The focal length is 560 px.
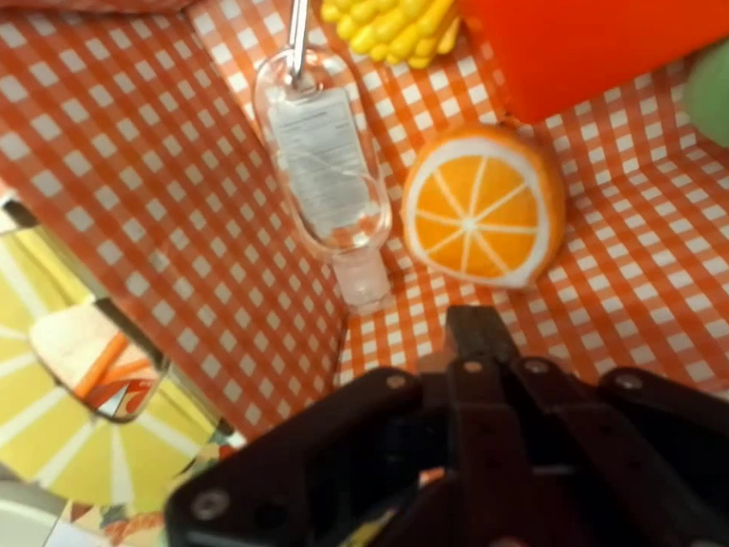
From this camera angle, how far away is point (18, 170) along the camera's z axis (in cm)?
12.8

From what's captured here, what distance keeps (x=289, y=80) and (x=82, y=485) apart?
140mm

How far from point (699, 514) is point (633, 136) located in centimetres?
16.6

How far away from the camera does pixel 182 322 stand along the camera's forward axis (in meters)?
0.16

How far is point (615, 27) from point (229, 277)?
0.13 metres

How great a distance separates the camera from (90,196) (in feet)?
0.47

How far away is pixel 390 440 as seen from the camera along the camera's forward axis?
119 millimetres

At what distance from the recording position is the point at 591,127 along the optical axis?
0.21 m

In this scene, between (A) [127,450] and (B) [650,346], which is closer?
(A) [127,450]

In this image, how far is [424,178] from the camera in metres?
0.20

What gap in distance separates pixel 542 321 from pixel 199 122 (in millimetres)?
136

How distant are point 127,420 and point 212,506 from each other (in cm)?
6.7

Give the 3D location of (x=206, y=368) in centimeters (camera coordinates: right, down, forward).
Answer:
(-4.6, 2.8, 16.1)

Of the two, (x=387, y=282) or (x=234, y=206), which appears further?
(x=387, y=282)

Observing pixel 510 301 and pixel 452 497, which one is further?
pixel 510 301

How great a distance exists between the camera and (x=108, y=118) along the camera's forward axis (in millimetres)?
155

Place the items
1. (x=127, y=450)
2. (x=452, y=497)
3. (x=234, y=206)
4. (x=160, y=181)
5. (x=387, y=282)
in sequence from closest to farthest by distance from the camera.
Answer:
(x=452, y=497) → (x=127, y=450) → (x=160, y=181) → (x=234, y=206) → (x=387, y=282)

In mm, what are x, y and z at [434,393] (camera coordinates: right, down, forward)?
(16, 27, 125)

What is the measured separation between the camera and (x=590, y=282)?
0.641 ft

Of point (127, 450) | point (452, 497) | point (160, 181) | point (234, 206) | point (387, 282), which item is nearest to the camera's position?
point (452, 497)

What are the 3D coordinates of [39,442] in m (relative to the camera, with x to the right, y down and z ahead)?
(-0.075, 0.039, 0.129)

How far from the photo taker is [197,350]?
0.16 meters

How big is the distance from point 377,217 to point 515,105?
7.1 cm
